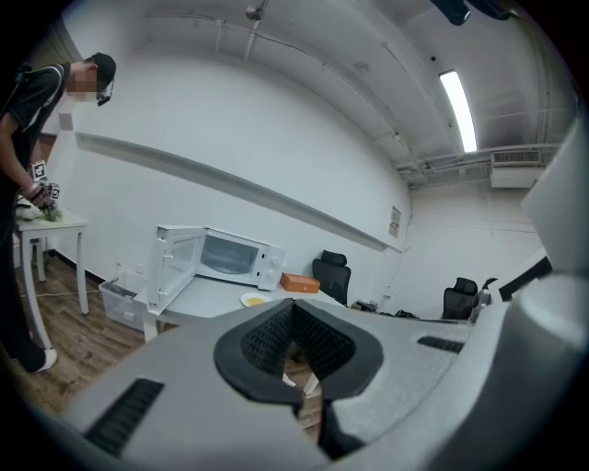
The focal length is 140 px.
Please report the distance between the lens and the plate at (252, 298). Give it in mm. The camera is 593 millimeters from the plate at (252, 298).
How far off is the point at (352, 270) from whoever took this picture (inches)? Maybe 81.7 inches.
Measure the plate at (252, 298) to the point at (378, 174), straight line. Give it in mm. I get 2578 millimeters.
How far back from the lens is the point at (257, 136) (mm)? It's about 1201 millimeters away.
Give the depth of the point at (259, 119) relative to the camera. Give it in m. I'd estimate 1.191 meters.
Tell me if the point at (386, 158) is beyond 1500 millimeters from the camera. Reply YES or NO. YES
